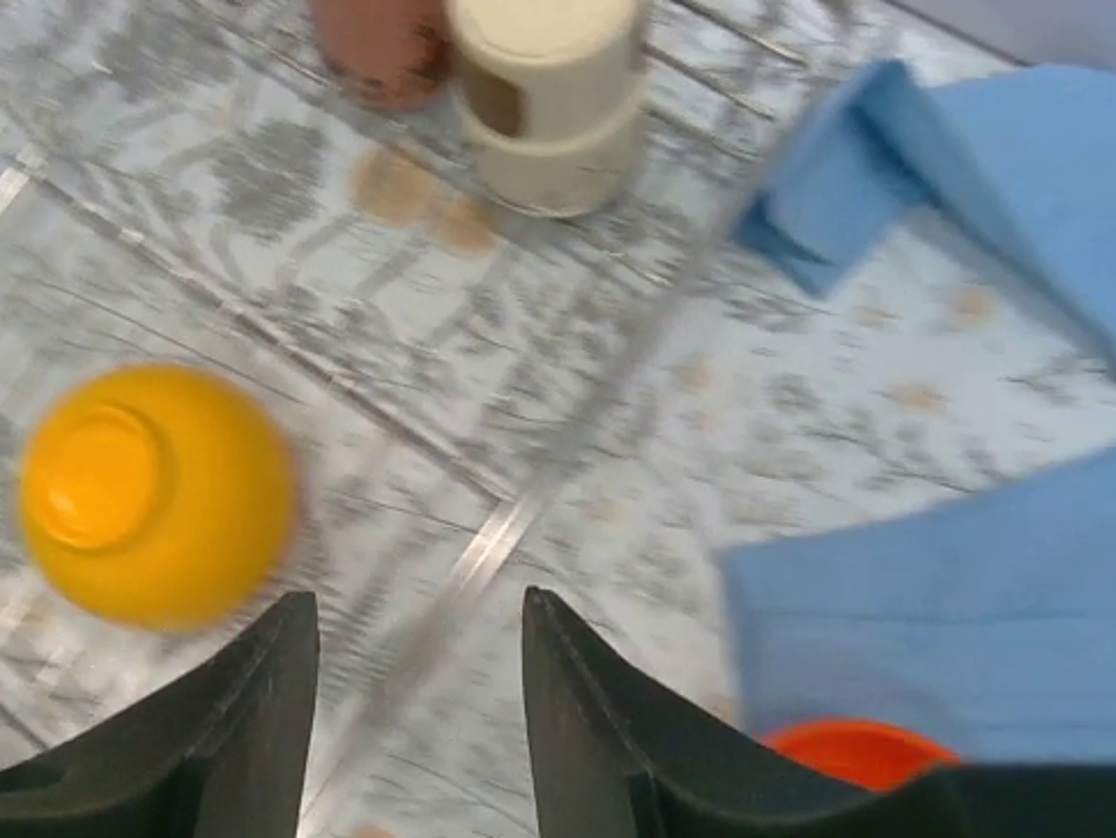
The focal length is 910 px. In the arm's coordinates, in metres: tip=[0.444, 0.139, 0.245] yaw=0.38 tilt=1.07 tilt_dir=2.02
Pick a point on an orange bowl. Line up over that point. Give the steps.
Orange bowl: pixel (868, 753)
Spot straight below the gripper: (501, 647)
Offset right in the picture: about 0.126 m
Offset up in the picture: about -0.037 m
Picture right, in the arm's axes = (cos(yaw), sin(yaw)) = (cos(0.38), sin(0.38)) = (0.929, 0.371)
Picture up, in the arm's axes = (-sin(yaw), cos(yaw)) = (-0.371, 0.929)
Move = offset right * picture right + offset up * picture up = 0.126 * (0.929, 0.371) + (-0.037) * (-0.371, 0.929) = (0.131, 0.012) m
Goal = tip + move = (0.444, 0.139) + (0.131, 0.012) = (0.575, 0.151) m
Length of the move = sqrt(0.131^2 + 0.012^2) = 0.132 m
Lined up before moving (within 0.02 m)? 0.132 >= 0.02, so no
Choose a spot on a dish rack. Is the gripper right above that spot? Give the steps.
Dish rack: pixel (81, 160)
Spot straight below the gripper: (501, 647)
Offset right in the picture: about -0.201 m
Offset up in the picture: about 0.234 m
Picture right, in the arm's axes = (cos(yaw), sin(yaw)) = (cos(0.38), sin(0.38)) = (0.929, 0.371)
Picture up, in the arm's axes = (-sin(yaw), cos(yaw)) = (-0.371, 0.929)
Move = offset right * picture right + offset up * picture up = -0.201 * (0.929, 0.371) + 0.234 * (-0.371, 0.929) = (-0.274, 0.143) m
Goal = tip + move = (0.444, 0.139) + (-0.274, 0.143) = (0.170, 0.282) m
Length of the move = sqrt((-0.274)^2 + 0.143^2) = 0.309 m
Lined up (within 0.02 m)? 0.309 >= 0.02, so no
